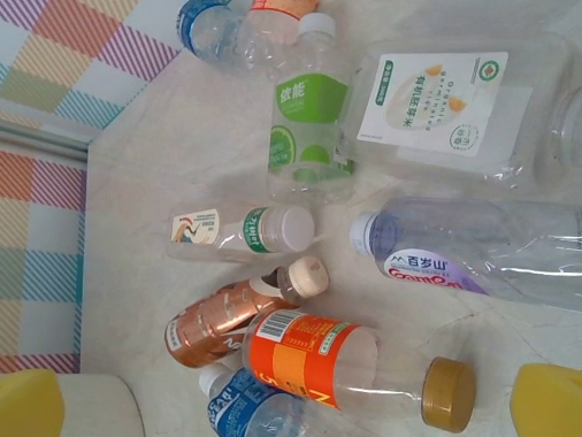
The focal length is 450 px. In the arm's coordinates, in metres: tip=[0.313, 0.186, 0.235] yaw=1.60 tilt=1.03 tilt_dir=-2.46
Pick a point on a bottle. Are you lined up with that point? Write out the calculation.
Bottle: at (207, 330)
Spot straight below the gripper: (575, 365)
Gap right in the picture ≈ -0.259 m
Gap up in the picture ≈ 0.028 m
Picture right, in the arm's axes = (cos(yaw), sin(yaw)) = (cos(1.60), sin(1.60)) = (-0.029, 1.000)
Picture up, in the arm's axes = (-sin(yaw), cos(yaw)) = (-1.000, -0.029)
Move = gap right * picture right + gap up * picture up = -0.259 * (-0.029, 1.000) + 0.028 * (-1.000, -0.029) = (-0.020, -0.260) m
Goal = tip + move = (0.313, 0.186) + (-0.020, -0.260) = (0.293, -0.074) m
Length of the move = sqrt((-0.020)^2 + (-0.260)^2) = 0.261 m
Lined up (within 0.02 m)? 0.261 >= 0.02, so no
